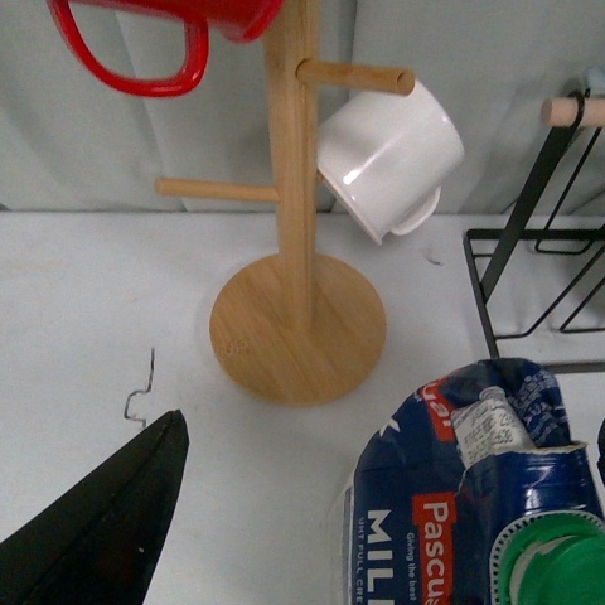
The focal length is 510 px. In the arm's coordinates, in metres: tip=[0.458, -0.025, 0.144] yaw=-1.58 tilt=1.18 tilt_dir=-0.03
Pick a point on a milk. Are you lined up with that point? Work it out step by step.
Milk: at (475, 503)
Spot straight below the gripper: (337, 549)
Error right in the picture ≈ 0.028 m
Error up in the picture ≈ -0.007 m, ignoring height (the point only appears above the landing spot because of the viewpoint)
Picture right, in the arm's axes = (cos(yaw), sin(yaw)) = (cos(-1.58), sin(-1.58)) = (-0.009, -1.000)
Picture up, in the arm's axes = (-sin(yaw), cos(yaw)) = (1.000, -0.009)
Move = error right × picture right + error up × picture up = 0.028 × (-0.009, -1.000) + (-0.007) × (1.000, -0.009) = (-0.007, -0.028) m
Goal = tip + move = (0.458, -0.025) + (-0.007, -0.028) = (0.451, -0.053) m
Distance to move = √((-0.007)² + (-0.028)²) = 0.029 m
Lined up (within 0.02 m)? 0.029 ≥ 0.02, so no
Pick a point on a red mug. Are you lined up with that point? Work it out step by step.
Red mug: at (197, 51)
Spot straight below the gripper: (337, 549)
Error right in the picture ≈ -0.056 m
Error up in the picture ≈ 0.117 m
Picture right, in the arm's axes = (cos(yaw), sin(yaw)) = (cos(-1.58), sin(-1.58)) = (-0.009, -1.000)
Picture up, in the arm's axes = (-sin(yaw), cos(yaw)) = (1.000, -0.009)
Move = error right × picture right + error up × picture up = -0.056 × (-0.009, -1.000) + 0.117 × (1.000, -0.009) = (0.118, 0.055) m
Goal = tip + move = (0.458, -0.025) + (0.118, 0.055) = (0.576, 0.030) m
Distance to move = √(0.118² + 0.055²) = 0.130 m
Lined up (within 0.02 m)? 0.130 ≥ 0.02, so no
